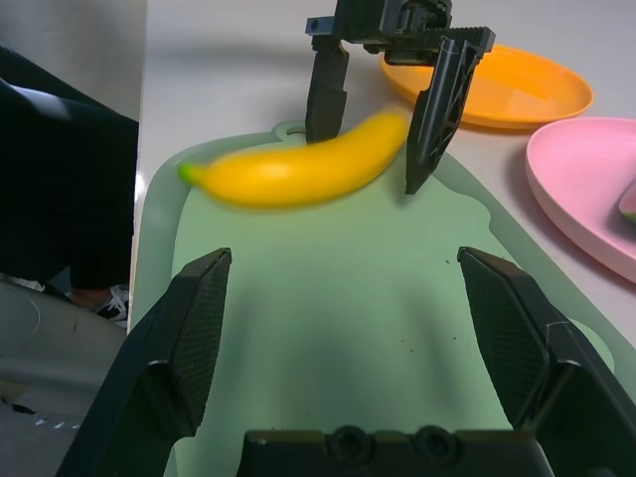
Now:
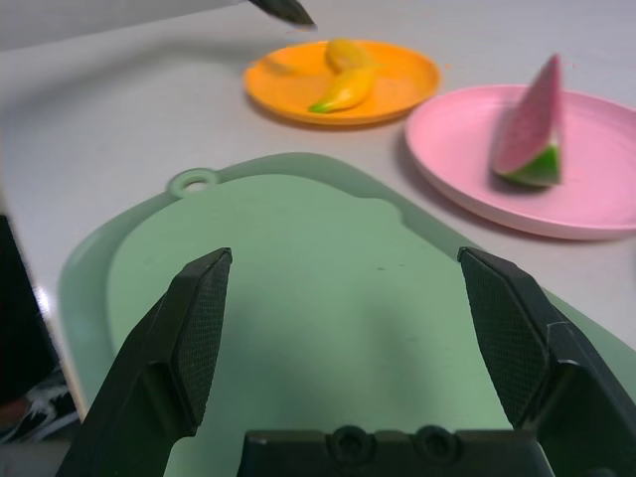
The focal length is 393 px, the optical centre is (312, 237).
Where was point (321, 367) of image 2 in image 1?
[351, 326]
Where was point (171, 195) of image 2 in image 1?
[275, 136]
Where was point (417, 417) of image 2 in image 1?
[429, 410]
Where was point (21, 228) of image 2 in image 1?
[145, 127]
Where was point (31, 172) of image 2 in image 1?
[169, 87]
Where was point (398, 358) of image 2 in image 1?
[432, 349]
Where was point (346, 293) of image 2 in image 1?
[403, 272]
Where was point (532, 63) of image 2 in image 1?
out of view
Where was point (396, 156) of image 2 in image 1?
[510, 167]
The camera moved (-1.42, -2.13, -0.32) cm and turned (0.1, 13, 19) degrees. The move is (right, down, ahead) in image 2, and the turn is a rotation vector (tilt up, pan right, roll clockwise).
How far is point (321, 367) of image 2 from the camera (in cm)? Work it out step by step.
Same point in image 1: (351, 326)
Lens distortion: small
Corrected for the turn = (351, 326) rotated by (-0.1, -13, -19) degrees = (290, 323)
Disparity in y = 323 - 367 = -44 px
Pixels from centre = 323 - 237 = 86 px
Depth = (focal length * move down - pixels from centre * move ahead) / disparity = (393 * (-2.13) - 86 * (-0.32)) / (-44) = (-837.09 - (-27.52)) / (-44) = -809.57 / (-44) = 18.4 cm
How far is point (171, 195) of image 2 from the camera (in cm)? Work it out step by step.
Same point in image 1: (275, 136)
Lens distortion: small
Corrected for the turn = (275, 136) rotated by (-0.1, -13, -19) degrees = (150, 165)
Disparity in y = 165 - 195 = -30 px
Pixels from centre = 165 - 237 = -72 px
Depth = (focal length * move down - pixels from centre * move ahead) / disparity = (393 * (-2.13) - (-72) * (-0.32)) / (-30) = (-837.09 - 23.04) / (-30) = -860.13 / (-30) = 28.7 cm
